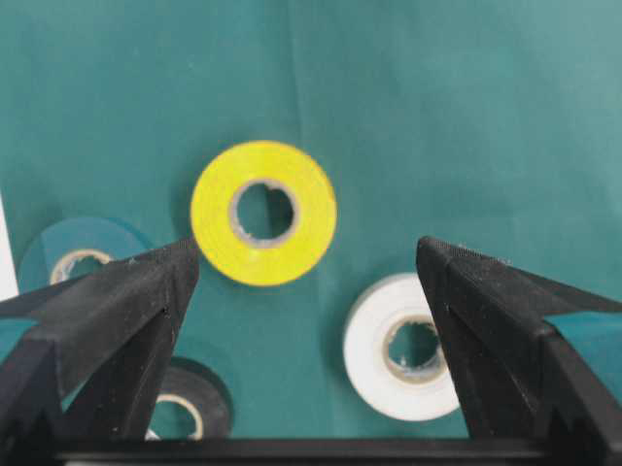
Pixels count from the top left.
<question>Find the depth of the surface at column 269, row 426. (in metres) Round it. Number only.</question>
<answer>0.35</answer>
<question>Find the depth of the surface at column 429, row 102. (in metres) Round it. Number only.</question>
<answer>0.34</answer>
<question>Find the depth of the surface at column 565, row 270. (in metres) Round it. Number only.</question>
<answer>0.34</answer>
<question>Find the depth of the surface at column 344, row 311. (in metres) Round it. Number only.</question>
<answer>0.34</answer>
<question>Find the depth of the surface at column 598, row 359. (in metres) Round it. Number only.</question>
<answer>0.09</answer>
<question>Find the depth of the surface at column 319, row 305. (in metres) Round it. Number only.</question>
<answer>0.34</answer>
